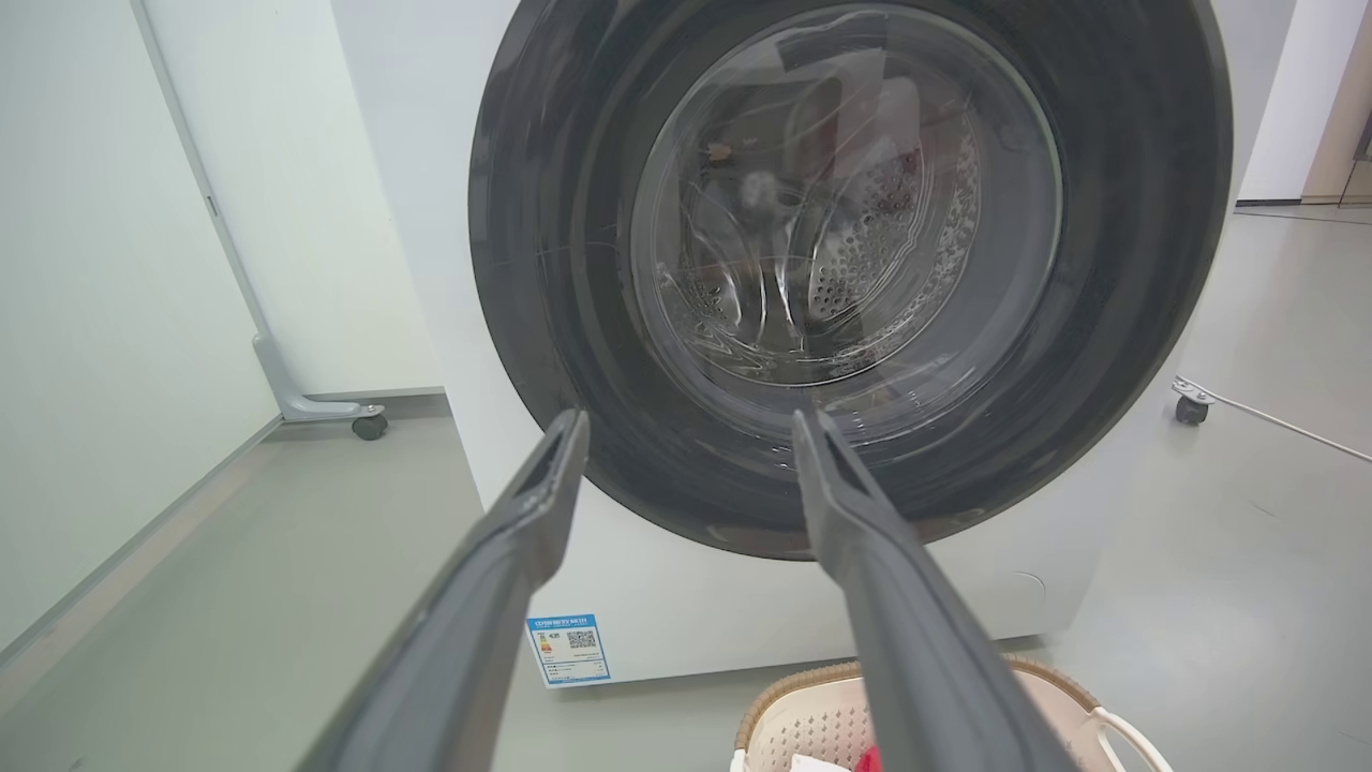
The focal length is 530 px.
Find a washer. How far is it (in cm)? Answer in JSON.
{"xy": [764, 207], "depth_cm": 38.1}
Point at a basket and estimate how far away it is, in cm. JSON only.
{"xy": [807, 719], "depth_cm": 48.7}
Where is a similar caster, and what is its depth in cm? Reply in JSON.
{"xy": [369, 427], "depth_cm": 112.9}
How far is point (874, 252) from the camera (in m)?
0.406
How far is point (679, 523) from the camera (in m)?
0.431
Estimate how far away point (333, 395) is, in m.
1.150
